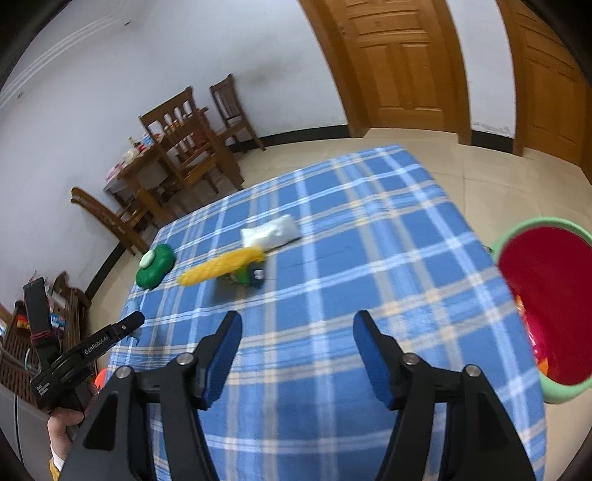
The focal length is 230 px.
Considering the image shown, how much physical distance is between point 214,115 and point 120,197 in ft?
4.572

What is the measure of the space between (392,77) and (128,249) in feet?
9.149

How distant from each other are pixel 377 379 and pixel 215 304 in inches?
8.85

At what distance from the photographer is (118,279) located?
1.713m

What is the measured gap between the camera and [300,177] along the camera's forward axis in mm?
373

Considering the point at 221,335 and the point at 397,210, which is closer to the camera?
the point at 221,335

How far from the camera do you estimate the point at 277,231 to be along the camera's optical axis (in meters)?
0.264

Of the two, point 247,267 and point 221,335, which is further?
point 247,267

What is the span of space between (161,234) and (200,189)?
6.268 feet

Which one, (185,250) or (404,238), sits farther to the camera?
(185,250)

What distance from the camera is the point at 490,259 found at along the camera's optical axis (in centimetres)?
15.9

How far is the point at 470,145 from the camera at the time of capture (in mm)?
1100

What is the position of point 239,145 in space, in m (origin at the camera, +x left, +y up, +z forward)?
(0.664, 1.284, 2.343)

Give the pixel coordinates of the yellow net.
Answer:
(218, 271)

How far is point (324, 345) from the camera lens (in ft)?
0.591

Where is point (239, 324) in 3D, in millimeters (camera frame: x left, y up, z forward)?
(30, -35, 112)

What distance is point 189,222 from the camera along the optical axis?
1.434 feet

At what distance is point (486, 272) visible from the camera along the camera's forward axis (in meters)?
0.154
